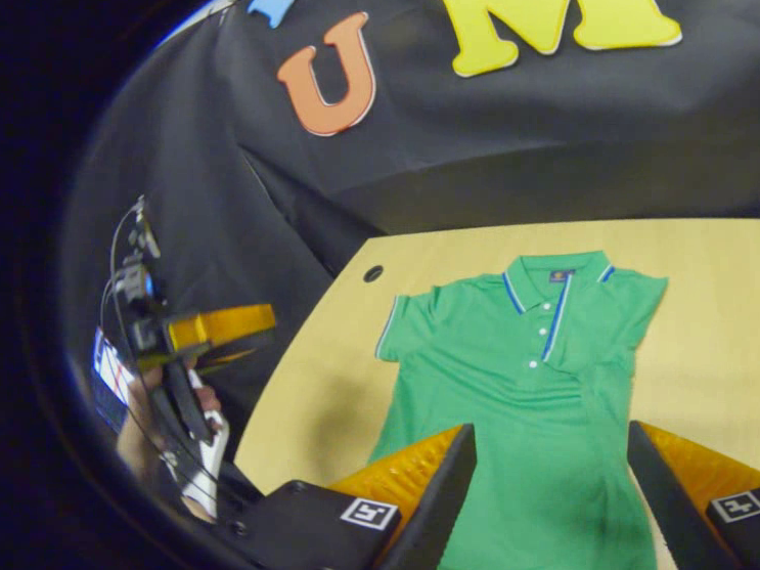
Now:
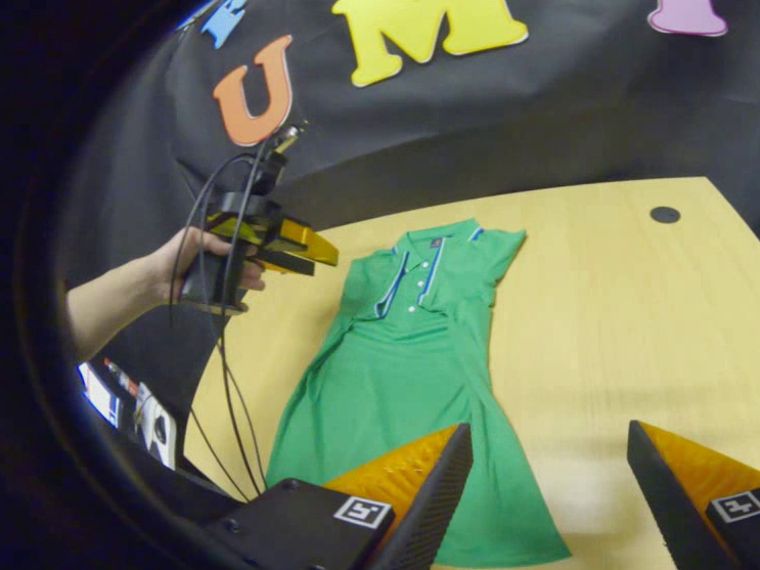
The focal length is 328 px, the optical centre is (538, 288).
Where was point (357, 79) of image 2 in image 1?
[460, 67]
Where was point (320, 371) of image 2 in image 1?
[417, 425]
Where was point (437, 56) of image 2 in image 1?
[565, 48]
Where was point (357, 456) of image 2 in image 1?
[461, 528]
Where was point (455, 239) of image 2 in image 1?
[583, 277]
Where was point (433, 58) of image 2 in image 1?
[559, 50]
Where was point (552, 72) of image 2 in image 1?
[709, 85]
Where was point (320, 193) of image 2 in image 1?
[414, 196]
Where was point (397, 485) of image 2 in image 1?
on the gripper
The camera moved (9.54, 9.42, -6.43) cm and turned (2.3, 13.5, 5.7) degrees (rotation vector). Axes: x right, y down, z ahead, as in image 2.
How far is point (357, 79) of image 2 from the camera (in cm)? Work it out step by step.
Match in image 1: (460, 67)
Lens distortion: too large to triangulate
Depth ≈ 42.5 cm
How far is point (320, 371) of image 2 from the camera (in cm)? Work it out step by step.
Match in image 1: (417, 425)
Lens distortion: too large to triangulate
Depth ≈ 37.3 cm
